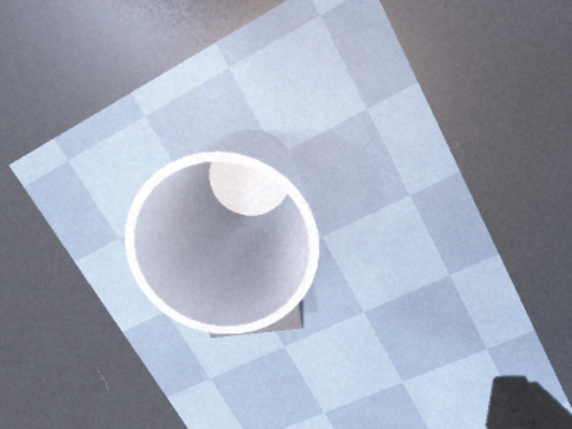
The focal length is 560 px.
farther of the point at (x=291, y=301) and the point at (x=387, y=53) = The point at (x=387, y=53)
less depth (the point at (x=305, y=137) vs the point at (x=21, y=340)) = The point at (x=305, y=137)
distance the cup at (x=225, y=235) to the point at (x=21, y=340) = 6.3 inches
